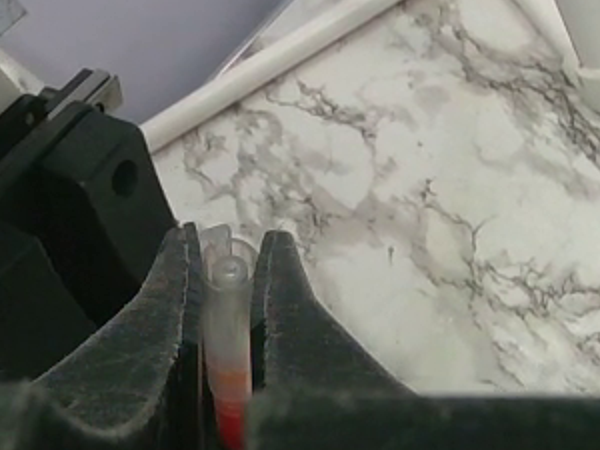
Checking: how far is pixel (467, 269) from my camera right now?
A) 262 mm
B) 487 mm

B) 487 mm

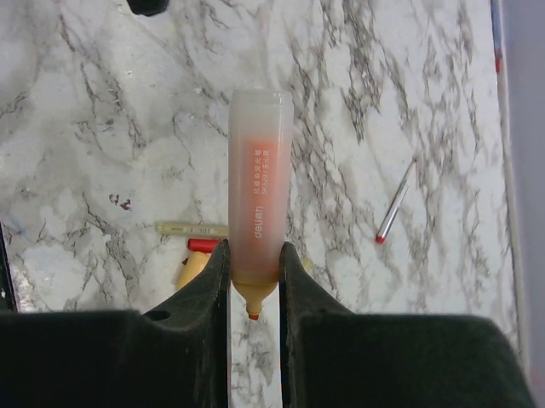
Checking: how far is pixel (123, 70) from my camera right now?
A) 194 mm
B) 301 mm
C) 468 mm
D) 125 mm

B) 301 mm

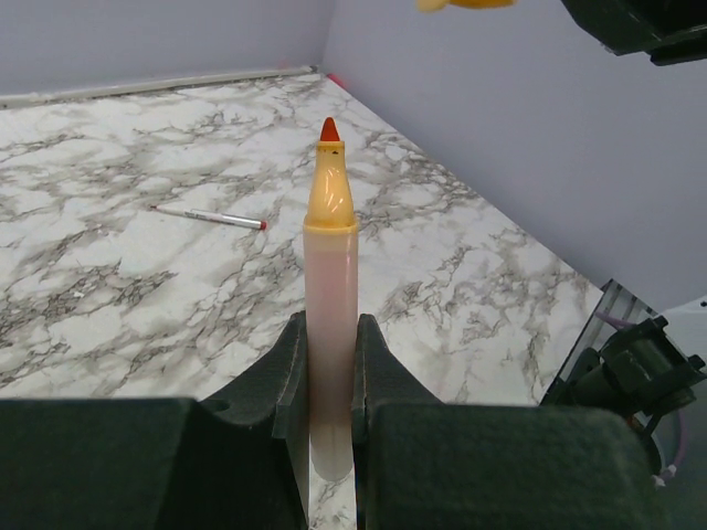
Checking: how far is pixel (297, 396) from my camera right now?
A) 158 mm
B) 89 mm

B) 89 mm

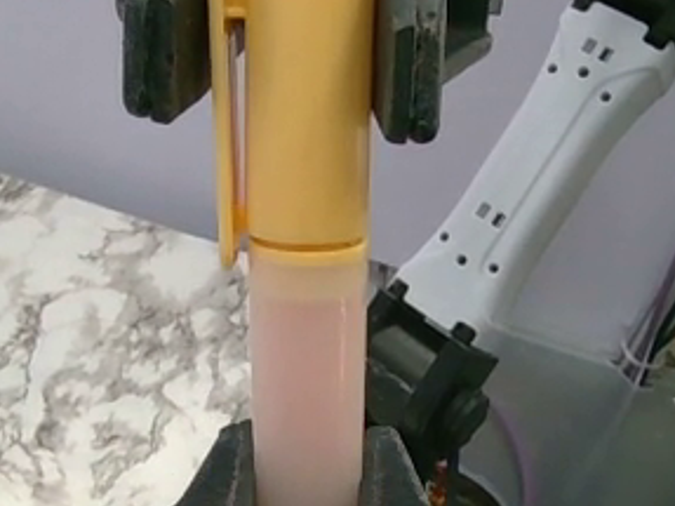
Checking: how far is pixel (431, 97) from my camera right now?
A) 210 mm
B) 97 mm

B) 97 mm

